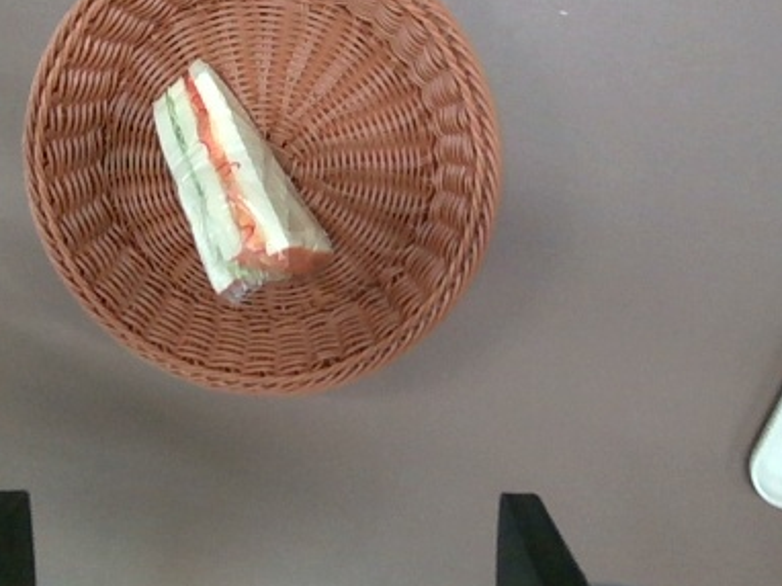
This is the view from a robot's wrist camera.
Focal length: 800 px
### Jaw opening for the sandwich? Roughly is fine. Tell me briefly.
Roughly 64 millimeters.

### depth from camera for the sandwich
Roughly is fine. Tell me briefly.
About 444 millimeters.

